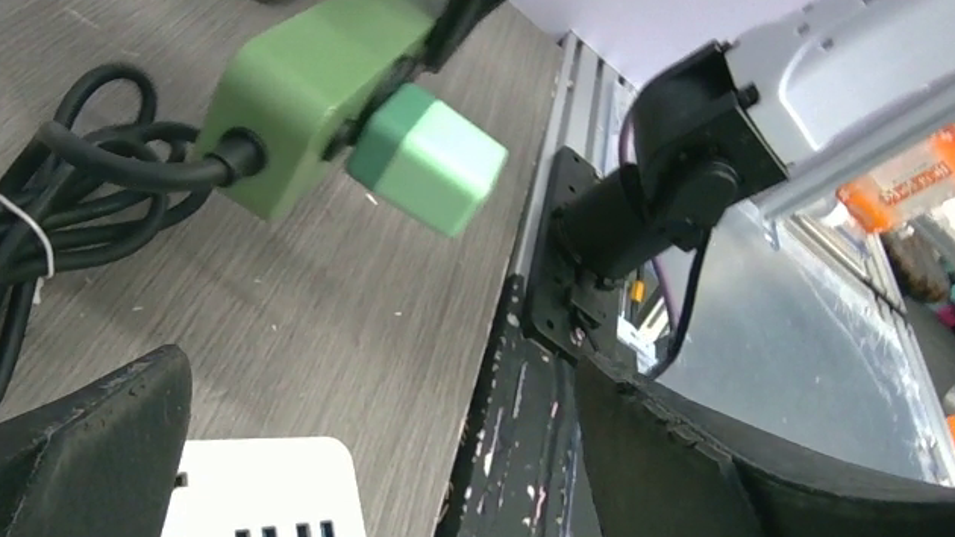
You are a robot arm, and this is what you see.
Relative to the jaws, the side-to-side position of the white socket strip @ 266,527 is 39 millimeters left.
